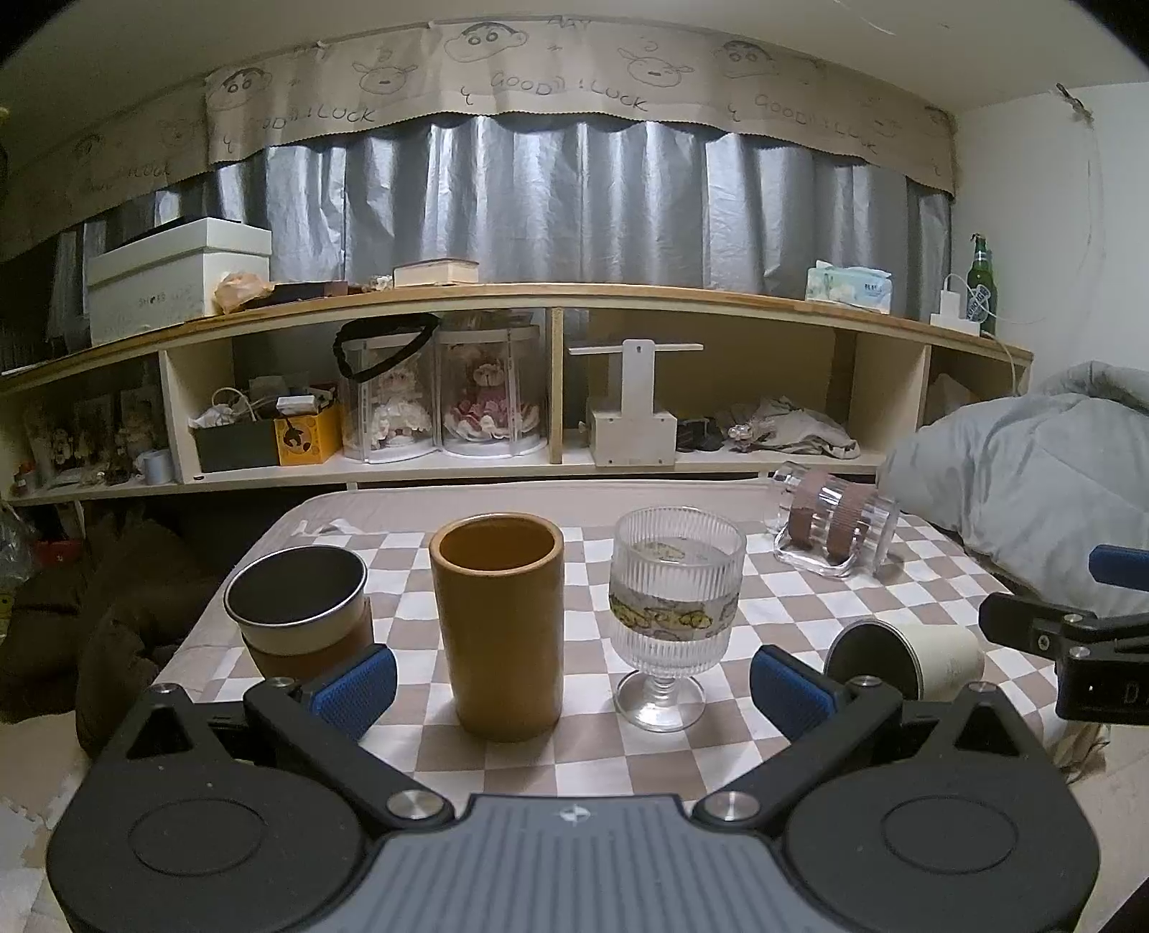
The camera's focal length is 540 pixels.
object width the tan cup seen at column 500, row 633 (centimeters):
6
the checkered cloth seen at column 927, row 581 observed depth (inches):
18
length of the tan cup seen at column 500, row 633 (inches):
5
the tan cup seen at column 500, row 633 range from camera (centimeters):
26
